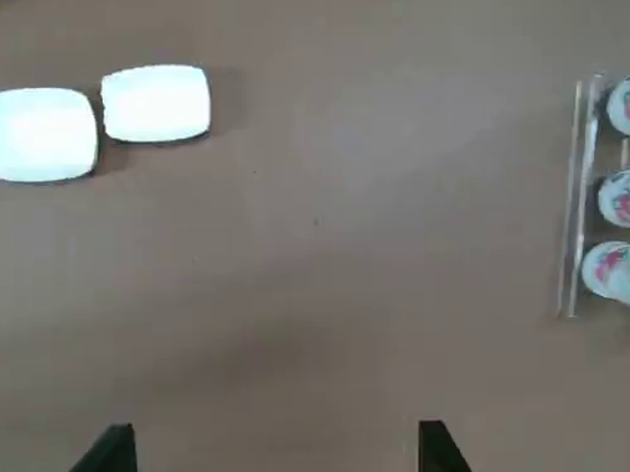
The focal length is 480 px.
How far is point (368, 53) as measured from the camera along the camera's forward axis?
59.7 centimetres

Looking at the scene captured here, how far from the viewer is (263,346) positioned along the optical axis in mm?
635

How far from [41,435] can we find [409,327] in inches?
21.34

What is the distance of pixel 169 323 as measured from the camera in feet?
2.099

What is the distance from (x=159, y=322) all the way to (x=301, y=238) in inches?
8.87

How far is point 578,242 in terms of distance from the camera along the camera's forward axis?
1.962ft

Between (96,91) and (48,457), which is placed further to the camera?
(48,457)

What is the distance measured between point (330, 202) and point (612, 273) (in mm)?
334

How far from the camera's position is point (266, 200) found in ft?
2.034

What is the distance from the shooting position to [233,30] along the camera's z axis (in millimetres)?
606

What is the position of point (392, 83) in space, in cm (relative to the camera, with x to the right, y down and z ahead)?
(9.5, -18.7, 59.8)

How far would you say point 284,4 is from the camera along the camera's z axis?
1.965ft

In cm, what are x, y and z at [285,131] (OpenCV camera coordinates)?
(-3.7, -13.1, 61.2)

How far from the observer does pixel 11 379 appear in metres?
0.661

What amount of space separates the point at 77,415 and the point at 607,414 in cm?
71.6

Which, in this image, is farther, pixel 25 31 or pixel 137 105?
pixel 25 31

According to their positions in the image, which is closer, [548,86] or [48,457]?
[548,86]

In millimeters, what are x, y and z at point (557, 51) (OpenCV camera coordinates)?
(290, -221, 584)

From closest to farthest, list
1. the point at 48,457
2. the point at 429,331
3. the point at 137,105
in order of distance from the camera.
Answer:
the point at 137,105
the point at 429,331
the point at 48,457

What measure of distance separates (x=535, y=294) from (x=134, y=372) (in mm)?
541

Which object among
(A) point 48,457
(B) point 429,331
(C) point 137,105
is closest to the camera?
(C) point 137,105

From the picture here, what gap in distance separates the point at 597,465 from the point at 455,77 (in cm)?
53.5

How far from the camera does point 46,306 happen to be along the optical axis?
2.129 feet
